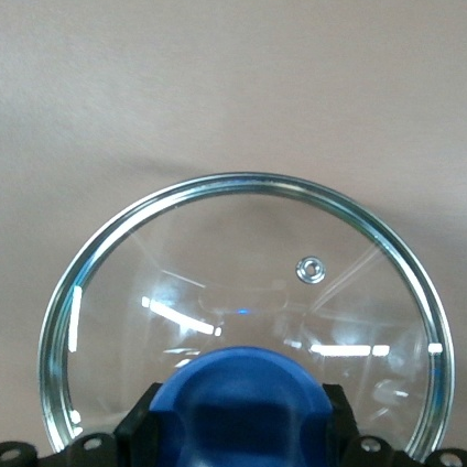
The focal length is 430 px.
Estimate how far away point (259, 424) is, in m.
0.136
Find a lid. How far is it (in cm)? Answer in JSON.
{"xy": [264, 260], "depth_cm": 26.0}
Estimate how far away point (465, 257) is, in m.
0.280
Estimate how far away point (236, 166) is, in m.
0.264
